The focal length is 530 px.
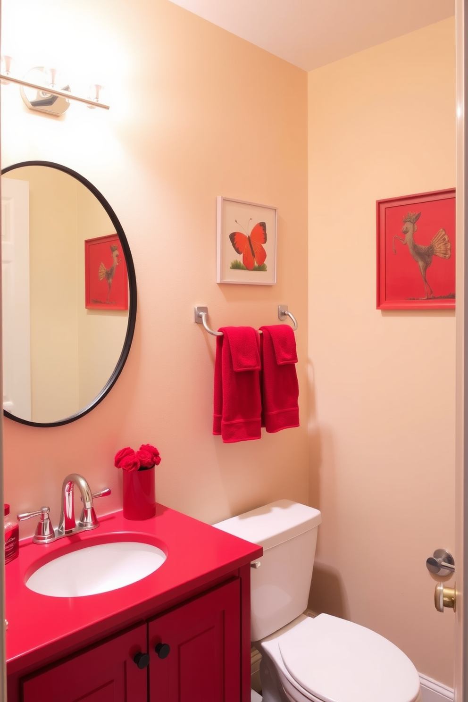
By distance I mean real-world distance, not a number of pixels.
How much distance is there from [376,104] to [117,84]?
3.37 ft

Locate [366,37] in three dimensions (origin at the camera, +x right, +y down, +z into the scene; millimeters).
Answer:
(510, -1206, 2025)

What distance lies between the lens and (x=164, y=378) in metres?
1.82

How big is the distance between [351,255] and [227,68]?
0.87 m

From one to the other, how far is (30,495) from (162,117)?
50.1 inches

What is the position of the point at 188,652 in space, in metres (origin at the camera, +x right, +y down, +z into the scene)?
(-0.11, 0.75, 1.30)

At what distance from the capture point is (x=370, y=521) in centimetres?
217

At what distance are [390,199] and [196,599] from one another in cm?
157

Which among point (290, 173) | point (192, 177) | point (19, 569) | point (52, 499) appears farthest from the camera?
point (290, 173)

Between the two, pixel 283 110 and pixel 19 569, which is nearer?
pixel 19 569

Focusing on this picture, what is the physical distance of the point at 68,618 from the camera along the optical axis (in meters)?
1.10

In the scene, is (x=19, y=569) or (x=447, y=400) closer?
(x=19, y=569)

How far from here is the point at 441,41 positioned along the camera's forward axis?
6.16 ft

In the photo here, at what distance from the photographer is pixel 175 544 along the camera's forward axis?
1.46 m

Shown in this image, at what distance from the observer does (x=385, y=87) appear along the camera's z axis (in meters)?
2.05

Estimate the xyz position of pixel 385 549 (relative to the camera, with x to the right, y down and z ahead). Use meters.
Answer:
(0.61, 0.80, 2.12)

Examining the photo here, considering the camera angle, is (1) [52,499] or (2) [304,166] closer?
(1) [52,499]

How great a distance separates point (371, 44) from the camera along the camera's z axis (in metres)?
2.07

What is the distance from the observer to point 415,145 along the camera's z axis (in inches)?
77.5

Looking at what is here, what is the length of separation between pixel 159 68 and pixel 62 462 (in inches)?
51.7

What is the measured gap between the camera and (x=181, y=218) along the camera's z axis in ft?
6.08

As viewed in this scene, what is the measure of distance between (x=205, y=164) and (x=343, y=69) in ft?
2.58

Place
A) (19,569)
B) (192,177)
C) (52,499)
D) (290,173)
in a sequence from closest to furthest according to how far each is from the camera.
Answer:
(19,569), (52,499), (192,177), (290,173)
